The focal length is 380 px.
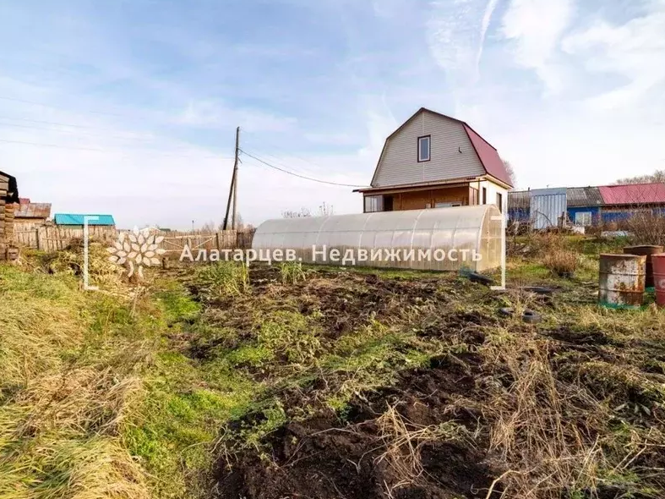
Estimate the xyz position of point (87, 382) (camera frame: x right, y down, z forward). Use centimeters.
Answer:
(-229, 124, 328)

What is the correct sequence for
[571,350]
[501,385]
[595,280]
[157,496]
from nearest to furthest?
[157,496] → [501,385] → [571,350] → [595,280]

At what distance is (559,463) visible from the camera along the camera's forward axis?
2.54 m

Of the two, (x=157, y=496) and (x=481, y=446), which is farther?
(x=481, y=446)

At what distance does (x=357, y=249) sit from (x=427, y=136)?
9562 millimetres

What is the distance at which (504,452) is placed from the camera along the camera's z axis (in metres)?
2.65

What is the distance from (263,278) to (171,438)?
7.91 metres

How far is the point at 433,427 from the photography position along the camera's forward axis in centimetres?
299

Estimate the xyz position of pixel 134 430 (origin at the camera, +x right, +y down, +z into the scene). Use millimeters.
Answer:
(-1602, 1464, 2869)

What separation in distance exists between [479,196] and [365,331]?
49.7ft

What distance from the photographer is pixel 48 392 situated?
9.53 ft

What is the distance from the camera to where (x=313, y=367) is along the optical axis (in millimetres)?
4497

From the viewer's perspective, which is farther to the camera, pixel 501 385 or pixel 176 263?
pixel 176 263

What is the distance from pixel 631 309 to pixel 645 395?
161 inches

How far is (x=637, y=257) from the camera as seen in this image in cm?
696

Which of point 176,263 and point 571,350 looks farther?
point 176,263

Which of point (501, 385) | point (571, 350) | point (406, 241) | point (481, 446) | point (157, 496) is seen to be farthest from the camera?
point (406, 241)

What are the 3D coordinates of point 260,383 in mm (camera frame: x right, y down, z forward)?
(-819, 1498, 4118)

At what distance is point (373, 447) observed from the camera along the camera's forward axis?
272cm

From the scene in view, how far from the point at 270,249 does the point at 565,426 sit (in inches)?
577

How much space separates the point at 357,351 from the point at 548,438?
8.24 feet

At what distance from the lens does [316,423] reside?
3.10m

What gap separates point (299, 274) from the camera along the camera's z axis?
10.7 m
